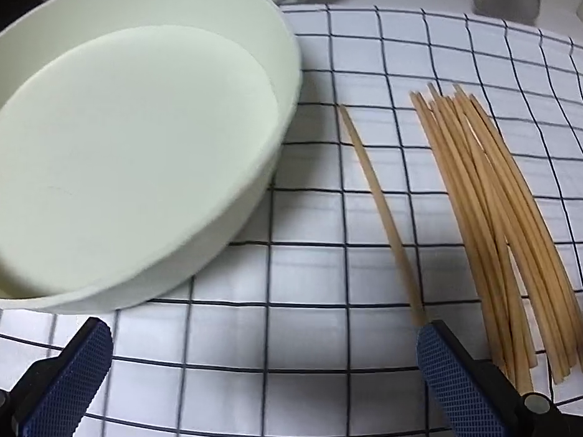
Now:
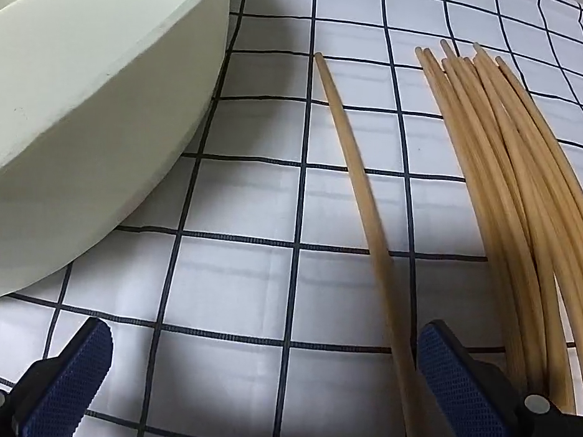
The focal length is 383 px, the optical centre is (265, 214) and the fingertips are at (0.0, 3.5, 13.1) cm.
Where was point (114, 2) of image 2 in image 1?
[174, 60]
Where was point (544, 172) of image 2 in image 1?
[505, 185]
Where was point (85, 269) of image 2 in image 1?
[205, 275]
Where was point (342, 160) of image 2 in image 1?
[367, 186]
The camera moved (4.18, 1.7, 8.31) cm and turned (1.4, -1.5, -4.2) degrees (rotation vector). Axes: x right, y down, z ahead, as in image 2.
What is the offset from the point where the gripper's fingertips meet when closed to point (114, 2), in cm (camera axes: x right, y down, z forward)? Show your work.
In image 1: (174, 60)
Lens distortion: too large to triangulate
Estimated depth ≈ 20.9 cm
Right of the camera ≈ -9.9 cm
Down from the camera ≈ -13.9 cm
From the fingertips = (right, down, depth) - fingertips = (-9.9, -13.9, 20.9) - (0.0, 3.5, 13.1) = (-9.9, -17.4, 7.8) cm
Between the fingers? no
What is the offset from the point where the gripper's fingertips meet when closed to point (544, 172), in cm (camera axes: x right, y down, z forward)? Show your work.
In image 1: (505, 185)
Lens distortion: too large to triangulate
Estimated depth ≈ 15.9 cm
Right of the camera ≈ 14.4 cm
Down from the camera ≈ -2.2 cm
From the fingertips = (right, down, depth) - fingertips = (14.4, -2.2, 15.9) - (0.0, 3.5, 13.1) = (14.4, -5.7, 2.8) cm
Between the fingers? no
